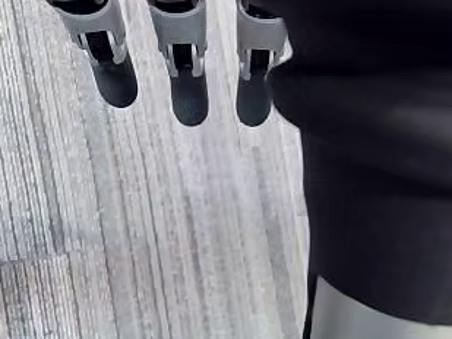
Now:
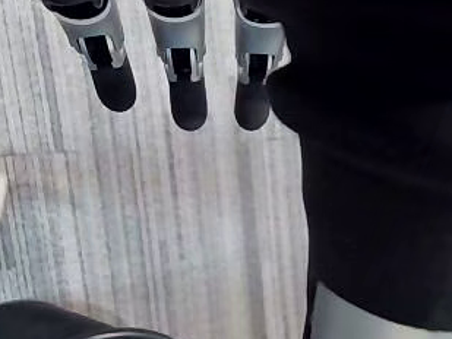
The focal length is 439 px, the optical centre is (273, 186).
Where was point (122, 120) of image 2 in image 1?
[135, 205]
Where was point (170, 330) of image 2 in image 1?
out of view
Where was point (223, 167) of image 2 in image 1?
[253, 250]
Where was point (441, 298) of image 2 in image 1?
on the gripper
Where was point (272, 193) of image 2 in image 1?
hidden
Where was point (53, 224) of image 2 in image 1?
out of view
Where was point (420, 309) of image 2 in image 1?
on the gripper
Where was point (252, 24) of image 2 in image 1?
on the gripper
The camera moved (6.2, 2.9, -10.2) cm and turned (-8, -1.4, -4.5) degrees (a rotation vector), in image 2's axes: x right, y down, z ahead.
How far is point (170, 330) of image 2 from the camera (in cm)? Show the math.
Same point in image 1: out of view, so can't triangulate
Depth ≈ 61.4 cm
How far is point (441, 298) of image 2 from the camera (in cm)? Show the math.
Same point in image 1: it moves with the camera, so can't triangulate
Depth ≈ 7.0 cm
